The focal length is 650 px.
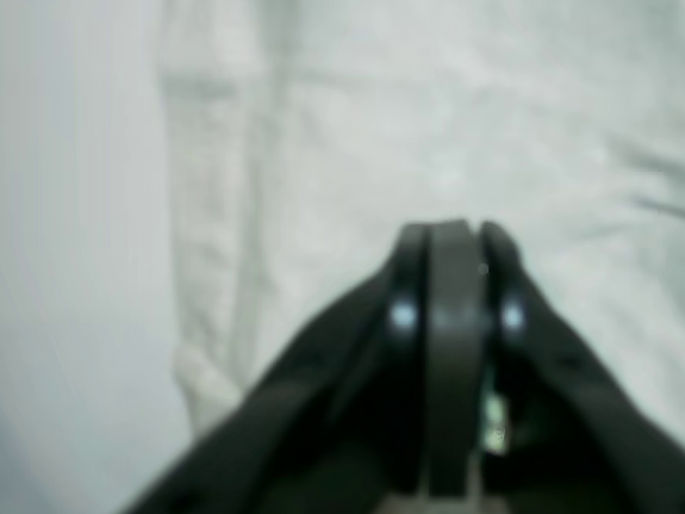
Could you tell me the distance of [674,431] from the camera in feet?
0.355

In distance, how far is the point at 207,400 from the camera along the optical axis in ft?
0.480

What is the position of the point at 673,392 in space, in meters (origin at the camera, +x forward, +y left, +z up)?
(0.107, -0.059, -0.024)

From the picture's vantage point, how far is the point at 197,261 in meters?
0.140

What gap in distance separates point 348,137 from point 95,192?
58mm

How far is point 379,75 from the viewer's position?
11.6 cm

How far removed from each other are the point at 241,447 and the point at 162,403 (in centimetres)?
8.6

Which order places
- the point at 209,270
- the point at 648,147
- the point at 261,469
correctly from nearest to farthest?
1. the point at 261,469
2. the point at 648,147
3. the point at 209,270

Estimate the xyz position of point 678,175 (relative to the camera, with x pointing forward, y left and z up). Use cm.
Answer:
(10.0, -5.5, 1.3)

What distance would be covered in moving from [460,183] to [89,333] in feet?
0.303

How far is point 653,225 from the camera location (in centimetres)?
10.3

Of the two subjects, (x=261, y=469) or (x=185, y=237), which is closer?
(x=261, y=469)

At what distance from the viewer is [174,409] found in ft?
0.495

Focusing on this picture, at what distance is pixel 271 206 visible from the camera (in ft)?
0.427

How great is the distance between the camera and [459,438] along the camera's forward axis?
0.097m

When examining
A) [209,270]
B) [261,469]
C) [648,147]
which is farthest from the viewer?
[209,270]

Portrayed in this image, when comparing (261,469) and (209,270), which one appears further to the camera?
(209,270)

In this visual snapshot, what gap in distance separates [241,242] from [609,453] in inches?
3.45

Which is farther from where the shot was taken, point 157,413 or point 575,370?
point 157,413

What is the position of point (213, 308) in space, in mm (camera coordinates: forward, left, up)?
(141, 26, -11)

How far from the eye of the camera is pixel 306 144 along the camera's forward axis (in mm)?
124

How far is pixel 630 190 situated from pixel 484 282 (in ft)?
0.100
